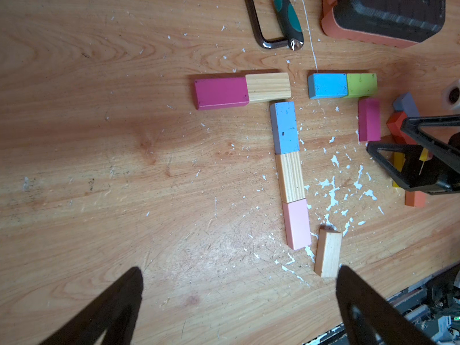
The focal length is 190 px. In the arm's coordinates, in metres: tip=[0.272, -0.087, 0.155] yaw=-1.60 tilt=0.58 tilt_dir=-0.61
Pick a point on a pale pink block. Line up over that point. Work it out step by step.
Pale pink block: pixel (294, 210)
Where the gripper would land: (198, 214)
Gap right in the image: about 0.121 m
Gap up in the image: about 0.000 m
Image right, in the arm's axes = (cos(yaw), sin(yaw)) = (cos(-1.60), sin(-1.60)) = (-0.029, -1.000)
Image up, in the arm's axes = (-sin(yaw), cos(yaw)) = (1.000, -0.029)
Move = gap right * image right + gap up * image up = 0.121 * (-0.029, -1.000) + 0.000 * (1.000, -0.029) = (-0.004, -0.121) m
New position = tip + move = (0.272, -0.087) + (-0.004, -0.121) = (0.268, -0.208) m
Distance to move = sqrt((-0.004)^2 + (-0.121)^2) = 0.121 m
Lined up to begin with (within 0.02 m)? 0.121 >= 0.02, so no
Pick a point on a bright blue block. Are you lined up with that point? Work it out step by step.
Bright blue block: pixel (283, 110)
Where the gripper would land: (198, 214)
Gap right in the image: about 0.102 m
Gap up in the image: about 0.118 m
Image right, in the arm's axes = (cos(yaw), sin(yaw)) = (cos(-1.60), sin(-1.60)) = (-0.029, -1.000)
Image up, in the arm's axes = (-sin(yaw), cos(yaw)) = (1.000, -0.029)
Move = gap right * image right + gap up * image up = 0.102 * (-0.029, -1.000) + 0.118 * (1.000, -0.029) = (0.115, -0.105) m
New position = tip + move = (0.272, -0.087) + (0.115, -0.105) = (0.387, -0.192) m
Distance to move = sqrt(0.115^2 + (-0.105)^2) = 0.156 m
Lined up (within 0.02 m)? 0.156 >= 0.02, so no
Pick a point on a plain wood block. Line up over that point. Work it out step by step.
Plain wood block: pixel (289, 163)
Where the gripper would land: (198, 214)
Gap right in the image: about 0.111 m
Gap up in the image: about 0.056 m
Image right, in the arm's axes = (cos(yaw), sin(yaw)) = (cos(-1.60), sin(-1.60)) = (-0.029, -1.000)
Image up, in the arm's axes = (-sin(yaw), cos(yaw)) = (1.000, -0.029)
Move = gap right * image right + gap up * image up = 0.111 * (-0.029, -1.000) + 0.056 * (1.000, -0.029) = (0.053, -0.113) m
New position = tip + move = (0.272, -0.087) + (0.053, -0.113) = (0.325, -0.200) m
Distance to move = sqrt(0.053^2 + (-0.113)^2) = 0.125 m
Lined up to begin with (within 0.02 m)? 0.125 >= 0.02, so no
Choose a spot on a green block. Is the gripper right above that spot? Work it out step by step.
Green block: pixel (361, 83)
Where the gripper would land: (198, 214)
Gap right in the image: about 0.235 m
Gap up in the image: about 0.169 m
Image right, in the arm's axes = (cos(yaw), sin(yaw)) = (cos(-1.60), sin(-1.60)) = (-0.029, -1.000)
Image up, in the arm's axes = (-sin(yaw), cos(yaw)) = (1.000, -0.029)
Move = gap right * image right + gap up * image up = 0.235 * (-0.029, -1.000) + 0.169 * (1.000, -0.029) = (0.162, -0.240) m
New position = tip + move = (0.272, -0.087) + (0.162, -0.240) = (0.434, -0.327) m
Distance to move = sqrt(0.162^2 + (-0.240)^2) = 0.290 m
Lined up (within 0.02 m)? 0.290 >= 0.02, so no
